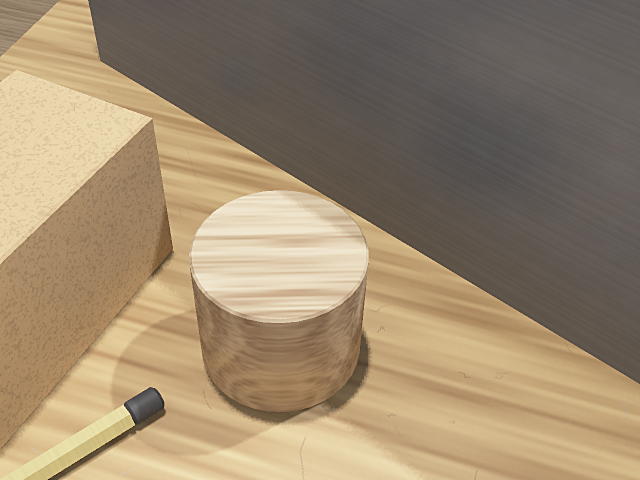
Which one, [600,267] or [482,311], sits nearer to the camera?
[600,267]

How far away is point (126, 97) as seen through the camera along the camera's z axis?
340mm

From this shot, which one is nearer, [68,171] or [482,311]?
[68,171]

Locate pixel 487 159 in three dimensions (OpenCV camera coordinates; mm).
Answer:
(49, -23, 239)

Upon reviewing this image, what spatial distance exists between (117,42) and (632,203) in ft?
0.722

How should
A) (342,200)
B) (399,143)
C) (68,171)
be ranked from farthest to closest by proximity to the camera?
(342,200) → (399,143) → (68,171)

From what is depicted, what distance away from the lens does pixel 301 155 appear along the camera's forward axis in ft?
0.978

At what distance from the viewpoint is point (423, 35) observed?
0.750ft

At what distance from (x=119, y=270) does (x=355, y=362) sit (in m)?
0.078

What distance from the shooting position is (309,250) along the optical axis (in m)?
0.224

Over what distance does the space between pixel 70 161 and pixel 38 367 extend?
0.193 feet

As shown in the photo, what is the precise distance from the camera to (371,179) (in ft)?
0.916

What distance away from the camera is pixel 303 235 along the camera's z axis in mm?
228

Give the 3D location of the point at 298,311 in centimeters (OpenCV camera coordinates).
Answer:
(-0.5, 1.8, 20.9)

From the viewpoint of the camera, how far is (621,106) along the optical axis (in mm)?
200

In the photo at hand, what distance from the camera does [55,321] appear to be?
23.1cm

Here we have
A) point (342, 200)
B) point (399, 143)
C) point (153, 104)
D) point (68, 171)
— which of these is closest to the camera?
point (68, 171)

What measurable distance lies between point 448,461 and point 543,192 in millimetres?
80

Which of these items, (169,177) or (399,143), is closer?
(399,143)

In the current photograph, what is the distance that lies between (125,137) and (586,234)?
0.133 metres

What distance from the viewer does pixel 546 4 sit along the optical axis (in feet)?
0.648

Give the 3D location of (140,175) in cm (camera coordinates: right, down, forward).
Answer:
(-5.4, -1.9, 24.5)

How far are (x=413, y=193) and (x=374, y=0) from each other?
6.6cm
